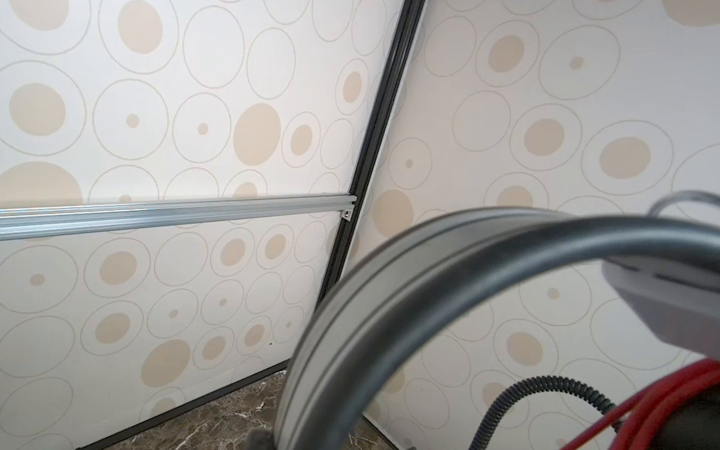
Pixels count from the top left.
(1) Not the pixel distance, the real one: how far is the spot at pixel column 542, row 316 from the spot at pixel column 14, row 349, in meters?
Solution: 0.856 m
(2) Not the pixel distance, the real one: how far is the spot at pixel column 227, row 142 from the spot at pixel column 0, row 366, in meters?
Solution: 0.462 m
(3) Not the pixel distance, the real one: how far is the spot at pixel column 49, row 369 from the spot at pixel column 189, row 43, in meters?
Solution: 0.516 m
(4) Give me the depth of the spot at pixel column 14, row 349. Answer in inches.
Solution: 18.0 in
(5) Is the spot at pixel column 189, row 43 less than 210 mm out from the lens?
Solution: no
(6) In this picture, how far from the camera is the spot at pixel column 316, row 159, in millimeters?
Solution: 799 mm
